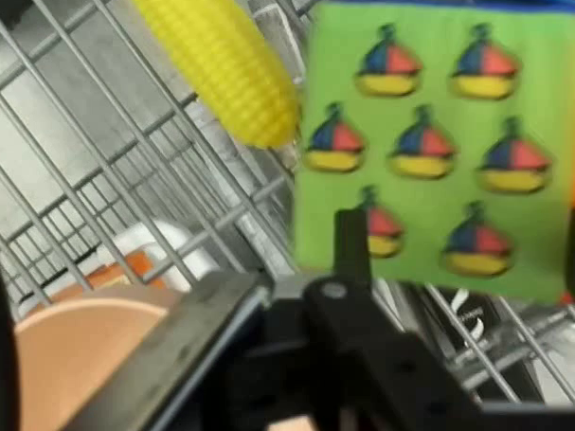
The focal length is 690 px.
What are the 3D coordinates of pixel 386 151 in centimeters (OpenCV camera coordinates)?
(2.5, -1.7, 17.6)

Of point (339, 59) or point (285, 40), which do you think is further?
point (285, 40)

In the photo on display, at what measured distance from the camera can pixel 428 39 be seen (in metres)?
0.17

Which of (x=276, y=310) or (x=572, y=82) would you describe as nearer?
(x=276, y=310)

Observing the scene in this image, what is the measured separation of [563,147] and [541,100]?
0.01 metres

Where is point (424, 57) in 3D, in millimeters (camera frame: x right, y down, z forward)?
(34, -40, 170)

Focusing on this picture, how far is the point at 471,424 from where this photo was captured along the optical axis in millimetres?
84

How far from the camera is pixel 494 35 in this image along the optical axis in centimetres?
16.4

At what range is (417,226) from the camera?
0.18 metres

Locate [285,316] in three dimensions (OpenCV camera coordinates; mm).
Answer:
(0, 17, 122)

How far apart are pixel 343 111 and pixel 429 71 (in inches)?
0.96

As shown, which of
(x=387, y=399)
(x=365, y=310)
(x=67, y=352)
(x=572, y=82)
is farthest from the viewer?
(x=67, y=352)

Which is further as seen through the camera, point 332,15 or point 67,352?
point 67,352

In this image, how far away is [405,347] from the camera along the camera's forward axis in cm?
10.1

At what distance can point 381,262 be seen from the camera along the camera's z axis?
0.18m

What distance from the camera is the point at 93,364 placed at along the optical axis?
268 millimetres

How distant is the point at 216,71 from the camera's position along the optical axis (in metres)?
0.26

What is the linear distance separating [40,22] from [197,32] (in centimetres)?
88.4

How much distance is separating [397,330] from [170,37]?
187 millimetres

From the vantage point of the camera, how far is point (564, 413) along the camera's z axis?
9.6cm

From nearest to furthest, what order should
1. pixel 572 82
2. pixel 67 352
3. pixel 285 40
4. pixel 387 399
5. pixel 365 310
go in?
pixel 387 399 < pixel 365 310 < pixel 572 82 < pixel 67 352 < pixel 285 40

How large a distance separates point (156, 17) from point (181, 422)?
0.20 m
